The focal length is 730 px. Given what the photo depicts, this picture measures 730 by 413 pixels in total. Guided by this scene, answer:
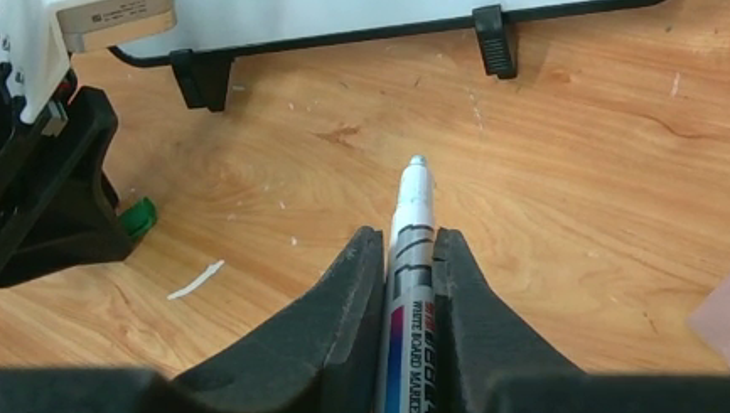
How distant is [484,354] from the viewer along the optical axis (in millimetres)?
84

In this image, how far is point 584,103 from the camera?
31.4 centimetres

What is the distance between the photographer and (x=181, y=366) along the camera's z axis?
0.36m

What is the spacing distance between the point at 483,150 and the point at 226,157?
0.14 meters

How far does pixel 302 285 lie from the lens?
343 millimetres

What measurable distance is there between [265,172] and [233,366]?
296 mm

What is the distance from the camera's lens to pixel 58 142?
0.30 meters

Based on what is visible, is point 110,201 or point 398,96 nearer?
point 398,96

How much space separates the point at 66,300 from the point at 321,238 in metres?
0.15

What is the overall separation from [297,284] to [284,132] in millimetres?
82

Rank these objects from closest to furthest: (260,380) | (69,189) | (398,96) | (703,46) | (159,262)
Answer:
1. (260,380)
2. (703,46)
3. (69,189)
4. (398,96)
5. (159,262)

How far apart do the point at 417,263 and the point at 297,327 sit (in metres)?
0.04

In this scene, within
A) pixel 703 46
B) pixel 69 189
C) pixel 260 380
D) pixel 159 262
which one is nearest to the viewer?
pixel 260 380

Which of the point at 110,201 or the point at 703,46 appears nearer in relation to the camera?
the point at 703,46

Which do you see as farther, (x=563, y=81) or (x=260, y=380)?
(x=563, y=81)

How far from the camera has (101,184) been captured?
36.2 centimetres

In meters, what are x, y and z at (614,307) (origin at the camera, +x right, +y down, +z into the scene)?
(0.099, 0.040, 0.281)

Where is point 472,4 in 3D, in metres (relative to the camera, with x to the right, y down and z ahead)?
(0.049, -0.091, 0.317)

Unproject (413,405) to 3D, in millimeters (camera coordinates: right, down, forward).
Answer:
(7, 27, 101)

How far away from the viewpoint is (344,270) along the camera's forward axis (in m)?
0.12

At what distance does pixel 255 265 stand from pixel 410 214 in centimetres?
20.9

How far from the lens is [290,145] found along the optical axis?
0.37 m

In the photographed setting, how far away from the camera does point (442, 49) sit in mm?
354
